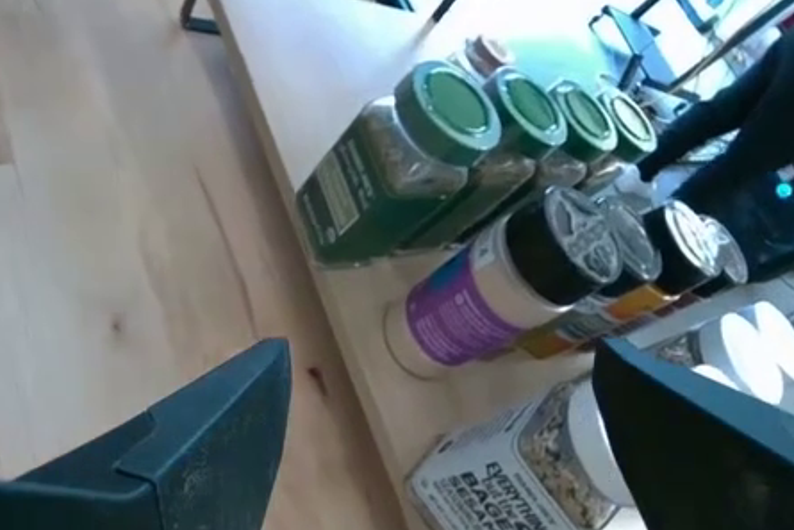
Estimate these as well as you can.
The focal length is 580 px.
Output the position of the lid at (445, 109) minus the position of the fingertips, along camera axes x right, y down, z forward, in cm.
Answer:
(1.1, -7.8, 11.4)
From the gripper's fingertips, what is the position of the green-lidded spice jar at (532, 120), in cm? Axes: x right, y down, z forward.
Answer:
(5.3, -8.2, 14.9)
